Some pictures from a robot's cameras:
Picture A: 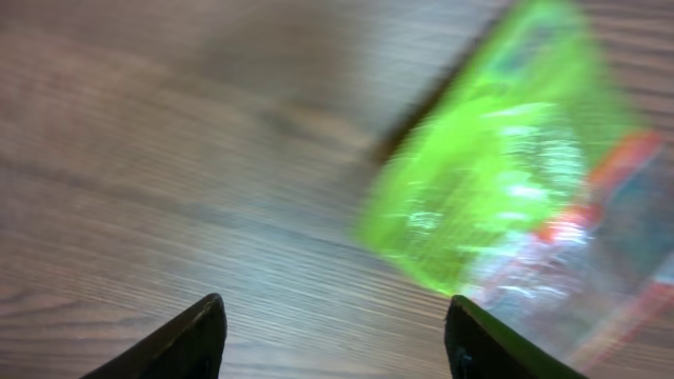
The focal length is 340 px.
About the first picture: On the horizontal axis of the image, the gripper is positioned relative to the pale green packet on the left.
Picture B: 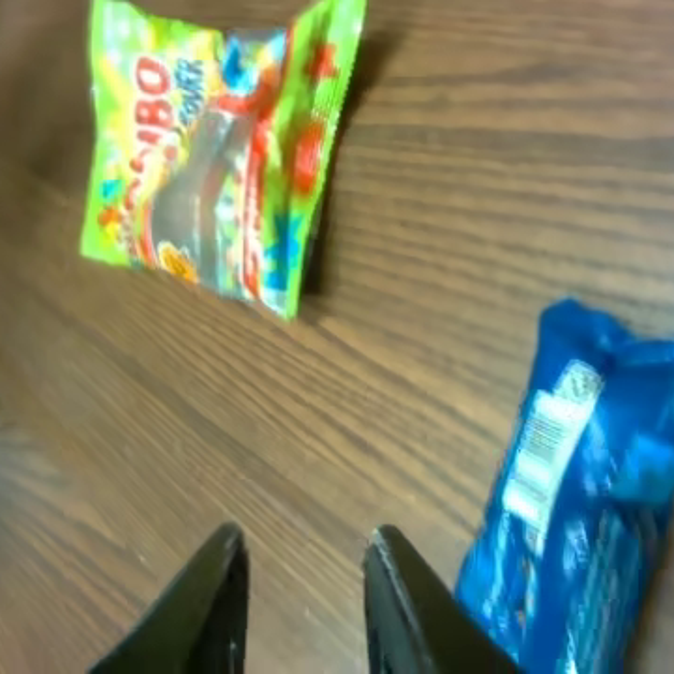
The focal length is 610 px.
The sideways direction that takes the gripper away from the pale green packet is right.
